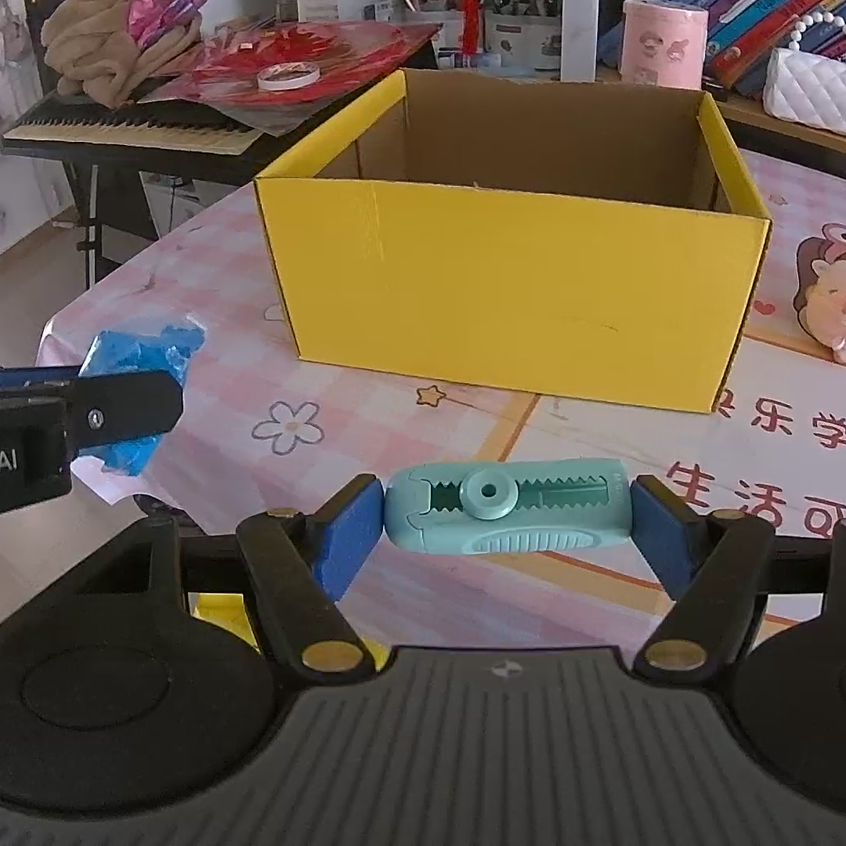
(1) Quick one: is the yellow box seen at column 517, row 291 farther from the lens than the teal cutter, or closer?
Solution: farther
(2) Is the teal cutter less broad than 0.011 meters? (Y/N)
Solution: N
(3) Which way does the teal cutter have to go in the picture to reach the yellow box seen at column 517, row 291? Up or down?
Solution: up
